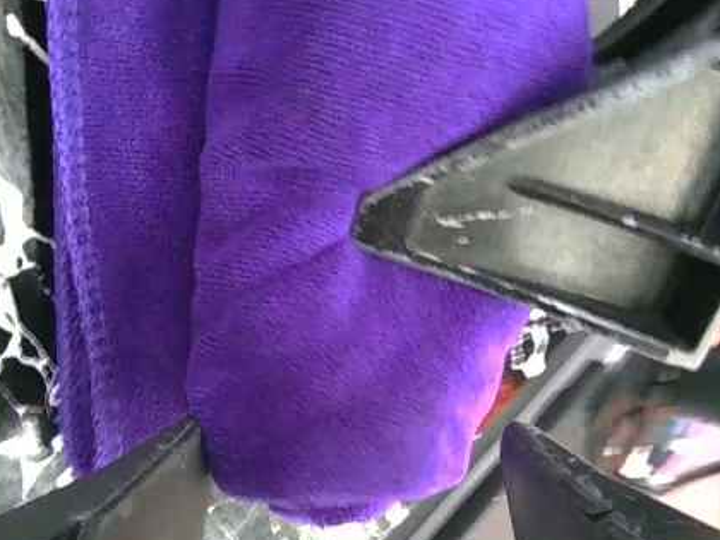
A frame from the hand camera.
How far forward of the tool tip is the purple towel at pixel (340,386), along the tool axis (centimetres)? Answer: 0.6 centimetres.
